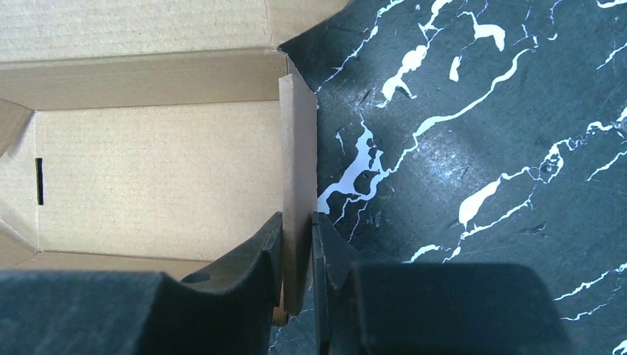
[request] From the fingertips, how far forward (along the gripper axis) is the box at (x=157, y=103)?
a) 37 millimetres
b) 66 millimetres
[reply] b)
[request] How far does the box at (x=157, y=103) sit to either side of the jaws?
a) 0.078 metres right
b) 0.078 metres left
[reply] b)
